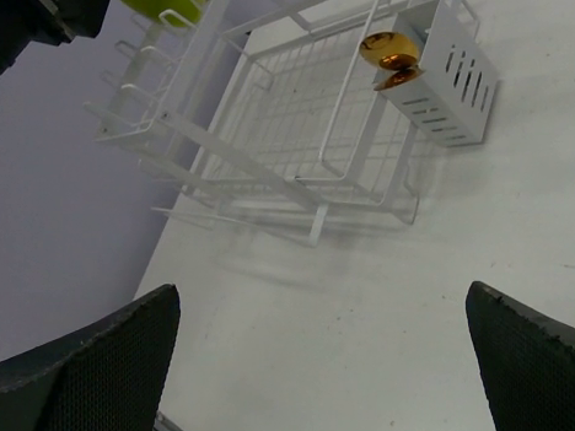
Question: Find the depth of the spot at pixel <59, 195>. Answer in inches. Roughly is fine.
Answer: 33 in.

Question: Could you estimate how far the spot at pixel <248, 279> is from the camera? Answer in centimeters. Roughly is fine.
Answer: 64 cm.

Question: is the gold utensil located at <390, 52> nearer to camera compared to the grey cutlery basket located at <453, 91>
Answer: Yes.

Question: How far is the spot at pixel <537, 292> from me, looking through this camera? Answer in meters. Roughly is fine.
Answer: 0.36 m.

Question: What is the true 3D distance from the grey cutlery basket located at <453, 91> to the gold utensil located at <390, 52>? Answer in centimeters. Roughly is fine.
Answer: 10 cm.

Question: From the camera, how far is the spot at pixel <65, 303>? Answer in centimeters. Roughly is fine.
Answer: 84 cm.

